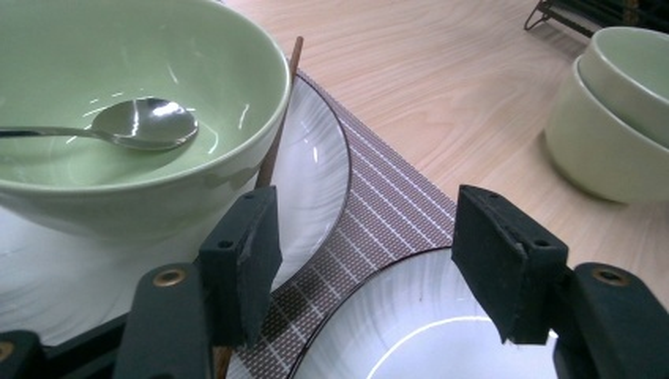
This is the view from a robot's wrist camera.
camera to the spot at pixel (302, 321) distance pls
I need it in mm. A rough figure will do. 154 mm
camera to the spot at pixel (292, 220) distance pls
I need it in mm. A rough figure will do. 174 mm
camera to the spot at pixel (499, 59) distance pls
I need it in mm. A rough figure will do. 364 mm
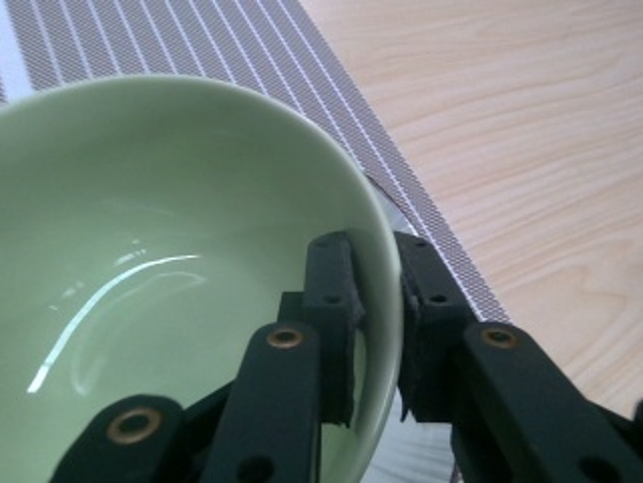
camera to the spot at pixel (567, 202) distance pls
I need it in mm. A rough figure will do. 234 mm
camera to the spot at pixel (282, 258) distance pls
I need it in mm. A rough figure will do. 152 mm
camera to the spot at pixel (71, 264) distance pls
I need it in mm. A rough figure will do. 145 mm
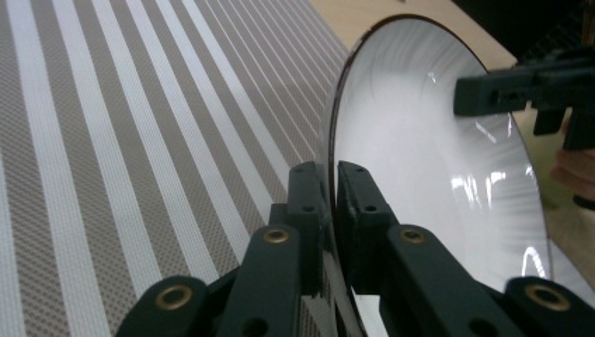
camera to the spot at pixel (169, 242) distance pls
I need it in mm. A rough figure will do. 143 mm
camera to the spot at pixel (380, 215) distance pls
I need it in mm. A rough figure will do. 75 mm
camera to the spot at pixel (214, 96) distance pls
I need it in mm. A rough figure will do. 211 mm
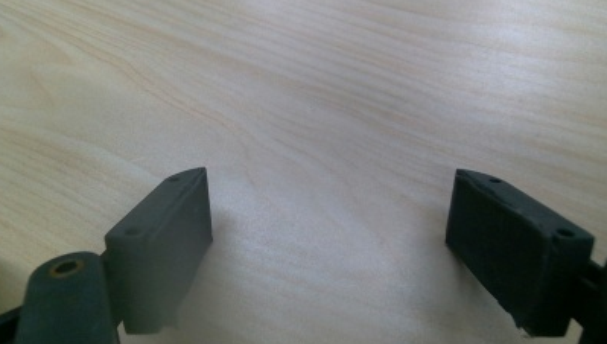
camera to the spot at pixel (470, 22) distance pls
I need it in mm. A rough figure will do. 154 mm
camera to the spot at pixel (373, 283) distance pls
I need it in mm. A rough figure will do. 97 mm
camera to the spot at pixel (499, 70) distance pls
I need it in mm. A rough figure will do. 139 mm
